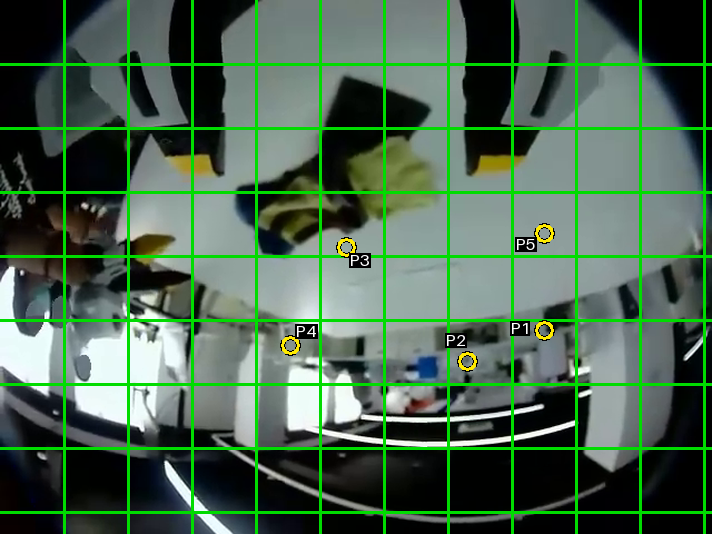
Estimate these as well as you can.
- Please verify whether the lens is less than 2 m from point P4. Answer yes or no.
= no
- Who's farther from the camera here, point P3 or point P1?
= point P1
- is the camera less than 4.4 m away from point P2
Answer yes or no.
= yes
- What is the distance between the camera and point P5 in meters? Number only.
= 0.36
